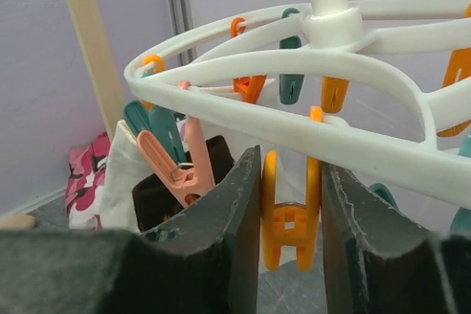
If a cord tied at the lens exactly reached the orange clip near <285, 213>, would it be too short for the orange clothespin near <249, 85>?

yes

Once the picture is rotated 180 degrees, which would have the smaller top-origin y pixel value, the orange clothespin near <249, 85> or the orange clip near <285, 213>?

the orange clip

